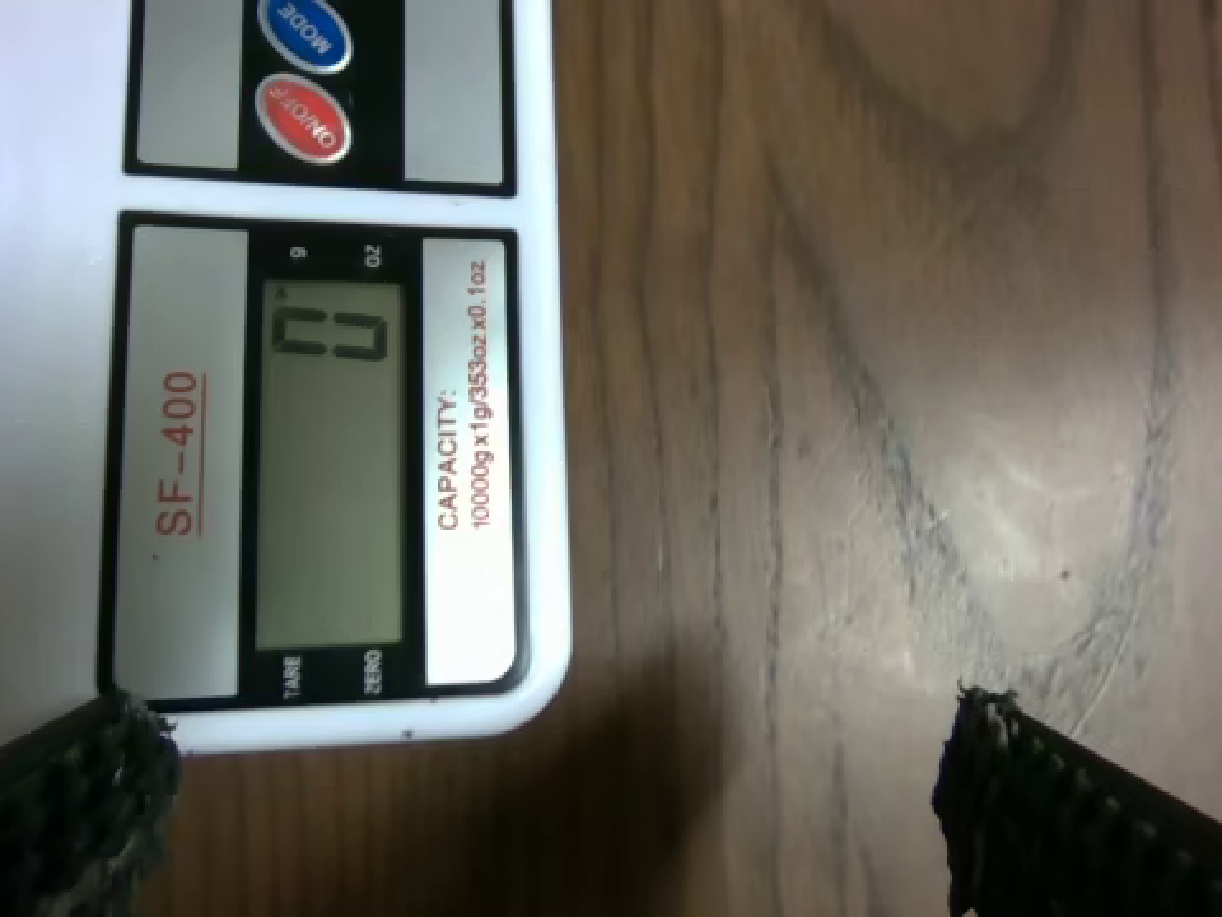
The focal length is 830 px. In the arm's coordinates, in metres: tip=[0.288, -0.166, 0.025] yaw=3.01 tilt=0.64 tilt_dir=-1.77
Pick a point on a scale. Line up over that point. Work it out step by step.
Scale: at (156, 467)
Going straight down, the gripper lands at: (547, 714)
Offset right in the image ≈ -0.054 m
Offset up in the image ≈ 0.035 m
Image right, in the arm's axes = (cos(yaw), sin(yaw)) = (cos(3.01), sin(3.01)) = (-0.991, 0.131)
Image up, in the arm's axes = (-sin(yaw), cos(yaw)) = (-0.131, -0.991)
Move = offset right × image right + offset up × image up = -0.054 × (-0.991, 0.131) + 0.035 × (-0.131, -0.991) = (0.049, -0.042) m
New position = tip + move = (0.288, -0.166) + (0.049, -0.042) = (0.337, -0.208) m
Length of the move = √(0.049² + (-0.042)²) = 0.065 m
Already lined up (within 0.02 m)? 0.065 ≥ 0.02, so no
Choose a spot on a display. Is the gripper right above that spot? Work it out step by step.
Display: at (332, 518)
Going straight down, the gripper lands at: (547, 714)
Offset right in the image ≈ -0.031 m
Offset up in the image ≈ 0.028 m
Image right, in the arm's axes = (cos(yaw), sin(yaw)) = (cos(3.01), sin(3.01)) = (-0.991, 0.131)
Image up, in the arm's axes = (-sin(yaw), cos(yaw)) = (-0.131, -0.991)
Move = offset right × image right + offset up × image up = -0.031 × (-0.991, 0.131) + 0.028 × (-0.131, -0.991) = (0.027, -0.032) m
New position = tip + move = (0.288, -0.166) + (0.027, -0.032) = (0.315, -0.198) m
Length of the move = √(0.027² + (-0.032)²) = 0.042 m
Lined up (within 0.02 m)? 0.042 ≥ 0.02, so no
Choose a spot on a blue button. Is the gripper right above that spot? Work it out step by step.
Blue button: at (319, 42)
Going straight down, the gripper lands at: (547, 714)
Offset right in the image ≈ -0.037 m
Offset up in the image ≈ 0.102 m
Image right, in the arm's axes = (cos(yaw), sin(yaw)) = (cos(3.01), sin(3.01)) = (-0.991, 0.131)
Image up, in the arm's axes = (-sin(yaw), cos(yaw)) = (-0.131, -0.991)
Move = offset right × image right + offset up × image up = -0.037 × (-0.991, 0.131) + 0.102 × (-0.131, -0.991) = (0.023, -0.106) m
New position = tip + move = (0.288, -0.166) + (0.023, -0.106) = (0.311, -0.272) m
Length of the move = √(0.023² + (-0.106)²) = 0.108 m
Lined up (within 0.02 m)? 0.108 ≥ 0.02, so no
